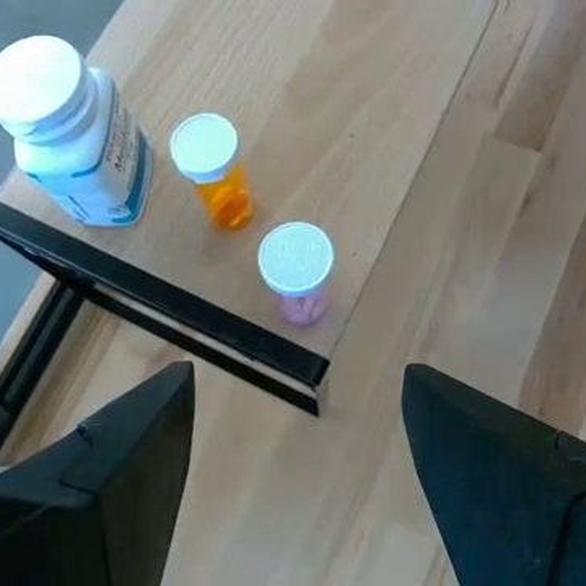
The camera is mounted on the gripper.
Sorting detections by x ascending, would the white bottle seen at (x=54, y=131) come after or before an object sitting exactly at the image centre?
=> before
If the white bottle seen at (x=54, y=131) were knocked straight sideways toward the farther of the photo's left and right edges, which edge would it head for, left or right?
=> right
